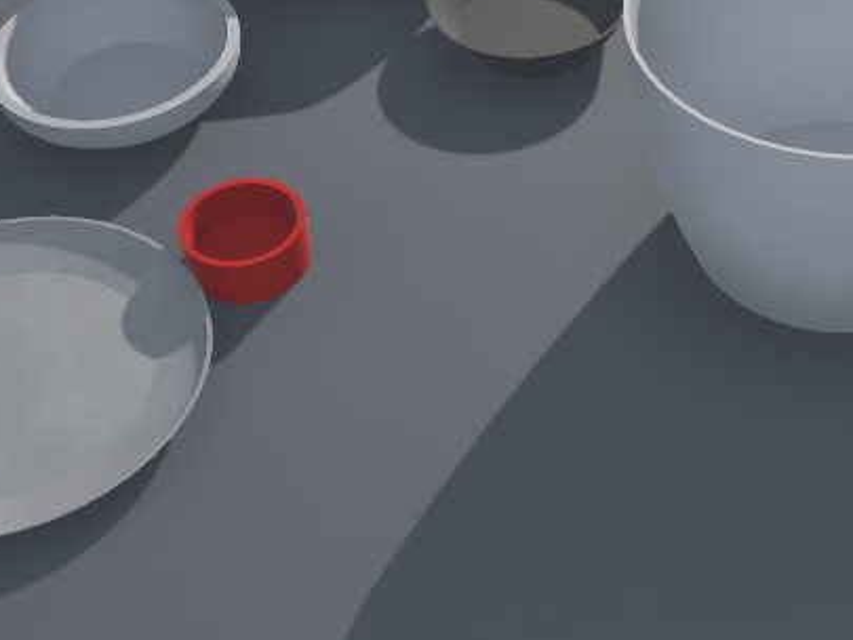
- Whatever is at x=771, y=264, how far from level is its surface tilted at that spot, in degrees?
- Approximately 76 deg.
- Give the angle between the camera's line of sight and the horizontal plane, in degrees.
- Approximately 46 deg.
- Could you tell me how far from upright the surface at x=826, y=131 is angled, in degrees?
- Approximately 88 deg.
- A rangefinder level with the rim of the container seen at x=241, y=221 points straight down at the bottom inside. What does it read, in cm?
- Approximately 1.4 cm.
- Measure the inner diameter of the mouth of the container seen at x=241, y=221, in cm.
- Approximately 3.8 cm.
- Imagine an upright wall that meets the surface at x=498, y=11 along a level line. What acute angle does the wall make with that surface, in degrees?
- Approximately 90 deg.
